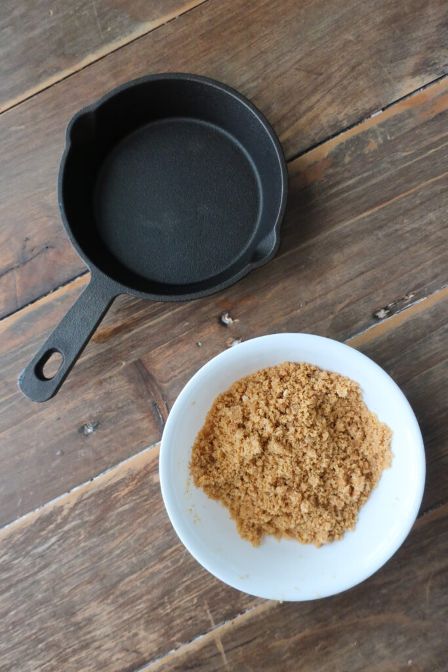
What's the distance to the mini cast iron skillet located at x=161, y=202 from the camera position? Along the camera's viewing axis, the mini cast iron skillet located at x=161, y=202 is 31.3 cm out.
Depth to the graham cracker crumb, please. The distance between the camera and the graham cracker crumb comes out to 27.7 cm.
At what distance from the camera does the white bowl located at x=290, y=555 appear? The camera sees the white bowl located at x=290, y=555 at a depth of 28.2 cm.
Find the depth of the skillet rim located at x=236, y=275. Looking through the camera, the skillet rim located at x=236, y=275 is about 28.3 cm away.
